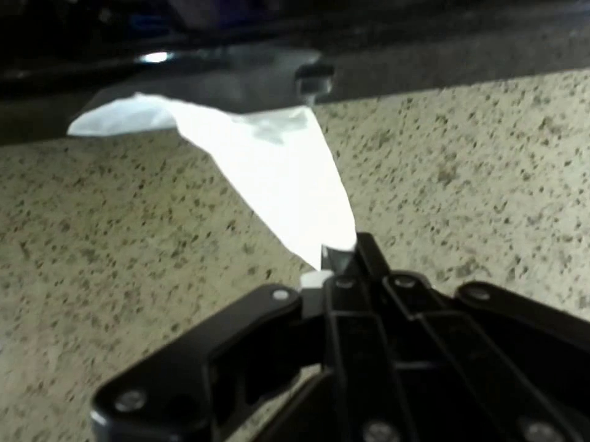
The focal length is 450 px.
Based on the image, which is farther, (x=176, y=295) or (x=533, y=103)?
(x=533, y=103)

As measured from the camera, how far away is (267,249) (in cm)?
24.6

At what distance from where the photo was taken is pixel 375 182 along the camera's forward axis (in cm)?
25.4

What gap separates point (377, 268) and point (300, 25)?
0.280ft

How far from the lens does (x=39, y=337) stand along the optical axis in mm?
235

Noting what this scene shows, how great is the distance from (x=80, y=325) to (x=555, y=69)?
0.848ft

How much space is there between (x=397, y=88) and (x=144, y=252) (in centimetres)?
15.6

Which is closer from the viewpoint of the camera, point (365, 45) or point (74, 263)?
point (365, 45)

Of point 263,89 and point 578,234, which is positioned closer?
point 263,89

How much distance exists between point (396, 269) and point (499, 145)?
0.092 m

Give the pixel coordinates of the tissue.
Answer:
[281, 172]

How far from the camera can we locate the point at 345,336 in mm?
97

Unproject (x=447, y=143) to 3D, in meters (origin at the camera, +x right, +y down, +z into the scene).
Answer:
(0.086, -0.044, 0.259)

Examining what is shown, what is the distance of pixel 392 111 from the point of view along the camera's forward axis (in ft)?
0.867

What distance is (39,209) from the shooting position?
255mm

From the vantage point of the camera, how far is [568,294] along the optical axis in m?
0.237

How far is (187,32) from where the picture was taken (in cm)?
15.3

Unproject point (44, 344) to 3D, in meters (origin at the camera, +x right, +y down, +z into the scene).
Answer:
(-0.134, 0.066, 0.234)
